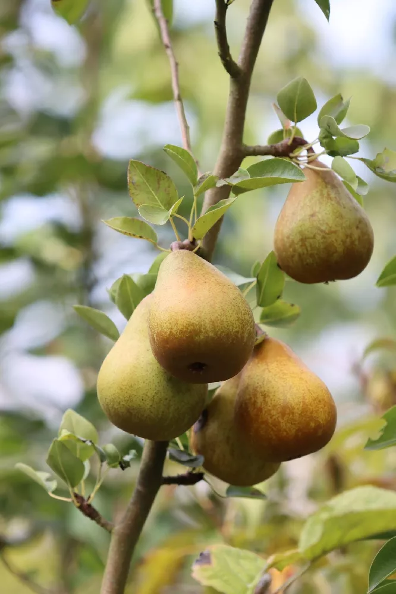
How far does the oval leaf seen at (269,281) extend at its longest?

Around 39 millimeters, longest side.

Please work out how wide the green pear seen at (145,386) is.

73 millimeters wide.

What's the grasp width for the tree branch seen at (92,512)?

Probably around 8 millimeters.

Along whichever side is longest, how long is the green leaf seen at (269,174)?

I'd put the green leaf seen at (269,174) at 44 millimeters.

